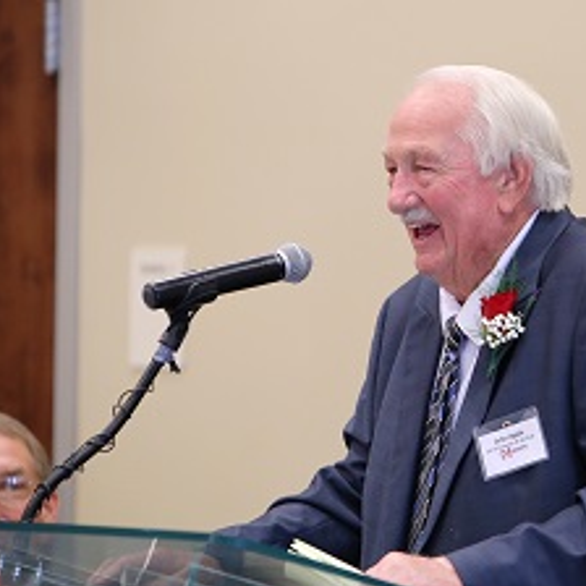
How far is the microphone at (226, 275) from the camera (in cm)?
496.9
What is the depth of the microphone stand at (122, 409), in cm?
493.8
